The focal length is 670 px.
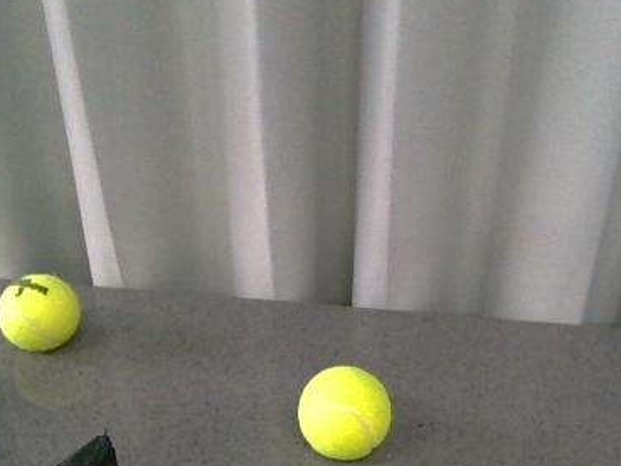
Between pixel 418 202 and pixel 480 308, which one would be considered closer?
pixel 418 202

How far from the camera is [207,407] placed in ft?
1.749

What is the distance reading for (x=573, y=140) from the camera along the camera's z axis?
589 millimetres

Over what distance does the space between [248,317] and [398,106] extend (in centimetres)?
24.9

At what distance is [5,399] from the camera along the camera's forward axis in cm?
54.5

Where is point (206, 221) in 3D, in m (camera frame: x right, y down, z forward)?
(-0.108, -0.011, 0.711)

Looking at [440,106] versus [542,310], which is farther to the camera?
[542,310]

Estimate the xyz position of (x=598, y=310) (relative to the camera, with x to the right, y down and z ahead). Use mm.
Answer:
(300, 80, 682)

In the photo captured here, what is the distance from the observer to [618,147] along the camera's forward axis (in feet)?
1.894

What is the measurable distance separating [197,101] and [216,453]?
0.335m

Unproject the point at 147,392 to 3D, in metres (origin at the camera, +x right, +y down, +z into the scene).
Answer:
(-0.136, 0.134, 0.553)

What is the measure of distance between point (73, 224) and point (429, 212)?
377 mm

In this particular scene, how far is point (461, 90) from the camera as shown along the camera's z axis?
0.600 m

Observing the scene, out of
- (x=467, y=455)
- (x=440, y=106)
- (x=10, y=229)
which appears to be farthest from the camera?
(x=10, y=229)

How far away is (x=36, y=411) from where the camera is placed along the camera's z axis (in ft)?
1.741

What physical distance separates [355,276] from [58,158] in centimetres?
32.5

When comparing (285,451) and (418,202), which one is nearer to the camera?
(285,451)

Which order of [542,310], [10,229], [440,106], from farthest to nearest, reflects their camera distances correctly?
[10,229] → [542,310] → [440,106]

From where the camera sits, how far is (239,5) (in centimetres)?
57.6

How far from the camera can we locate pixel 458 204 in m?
0.651

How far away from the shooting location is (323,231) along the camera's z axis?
27.14 inches

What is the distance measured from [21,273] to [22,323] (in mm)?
193

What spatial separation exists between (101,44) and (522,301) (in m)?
0.466
